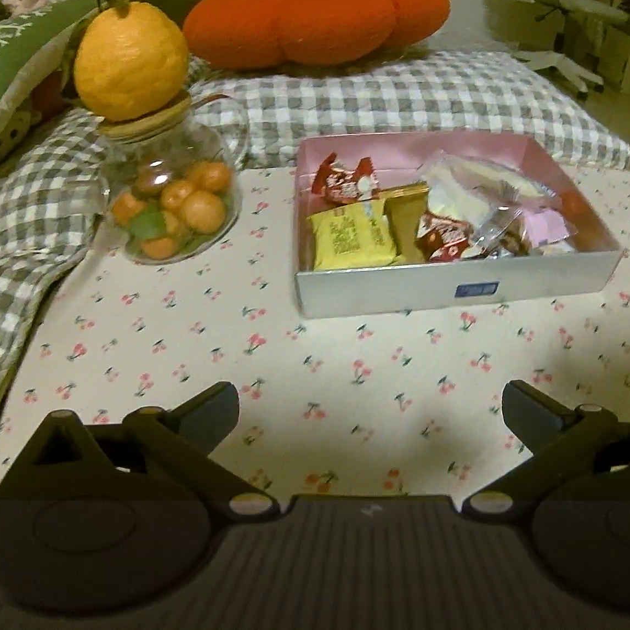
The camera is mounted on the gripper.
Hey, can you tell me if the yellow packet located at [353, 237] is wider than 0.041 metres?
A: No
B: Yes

B

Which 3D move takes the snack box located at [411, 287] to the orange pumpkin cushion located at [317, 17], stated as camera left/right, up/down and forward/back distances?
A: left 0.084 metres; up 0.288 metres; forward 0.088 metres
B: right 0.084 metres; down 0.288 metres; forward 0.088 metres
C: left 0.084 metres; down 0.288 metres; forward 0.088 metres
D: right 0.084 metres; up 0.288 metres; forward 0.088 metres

A

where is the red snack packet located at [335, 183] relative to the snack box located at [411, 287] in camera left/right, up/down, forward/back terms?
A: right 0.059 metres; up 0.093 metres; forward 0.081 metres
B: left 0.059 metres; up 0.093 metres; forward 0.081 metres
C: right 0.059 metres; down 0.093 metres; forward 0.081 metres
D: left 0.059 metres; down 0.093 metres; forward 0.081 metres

B

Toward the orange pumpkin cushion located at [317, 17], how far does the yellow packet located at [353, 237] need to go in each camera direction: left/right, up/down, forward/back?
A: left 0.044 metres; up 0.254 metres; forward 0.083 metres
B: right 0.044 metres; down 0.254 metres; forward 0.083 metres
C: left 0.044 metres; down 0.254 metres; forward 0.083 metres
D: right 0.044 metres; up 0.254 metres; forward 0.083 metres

A

